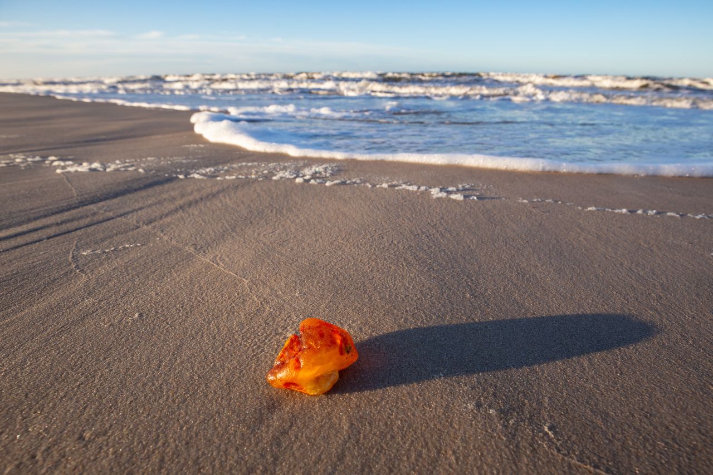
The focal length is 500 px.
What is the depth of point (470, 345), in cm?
34.2
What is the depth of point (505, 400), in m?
0.29
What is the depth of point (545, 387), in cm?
30.4
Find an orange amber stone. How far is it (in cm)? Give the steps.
Position in the image: (313, 358)
Endpoints: (272, 385), (348, 333)
Size in pixels = √((348 − 272)² + (385 − 333)²) = 92 px
Actual size ≈ 5.5 cm
Distance = focal length × actual size ÷ size in pixels = 500 × 5.5 ÷ 92 = 29.9 cm
